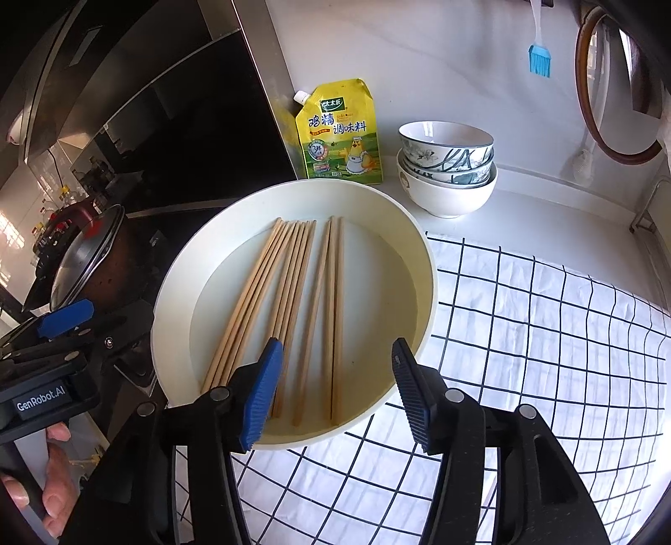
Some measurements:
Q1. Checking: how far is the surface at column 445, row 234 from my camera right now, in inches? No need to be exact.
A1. 11 in.

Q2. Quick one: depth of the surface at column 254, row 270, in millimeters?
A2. 298 mm.

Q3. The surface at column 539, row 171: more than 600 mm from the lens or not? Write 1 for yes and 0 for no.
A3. 0

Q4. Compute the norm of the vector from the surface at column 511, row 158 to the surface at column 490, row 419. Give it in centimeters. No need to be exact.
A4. 41 cm.

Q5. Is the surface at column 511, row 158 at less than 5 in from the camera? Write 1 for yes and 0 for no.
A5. 0

